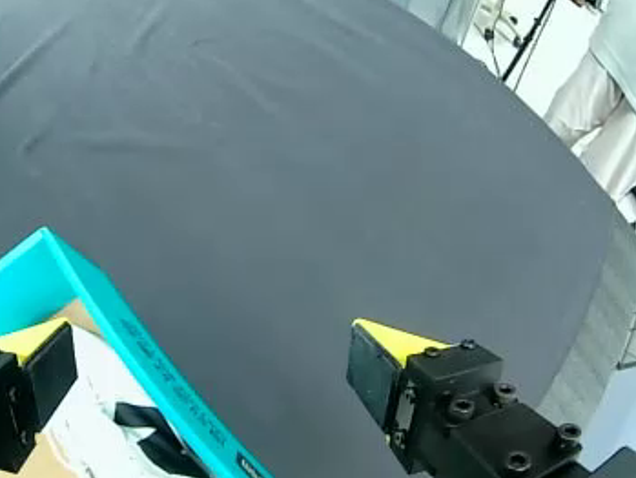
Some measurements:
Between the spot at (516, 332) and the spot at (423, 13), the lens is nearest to the spot at (516, 332).
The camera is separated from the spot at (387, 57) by 55.3 cm.
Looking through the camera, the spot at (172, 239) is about 40.2 cm away.
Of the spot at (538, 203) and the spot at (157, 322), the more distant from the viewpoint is the spot at (538, 203).
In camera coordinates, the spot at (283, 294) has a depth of 40.4 cm.
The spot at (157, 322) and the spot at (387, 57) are 49.7 cm apart.
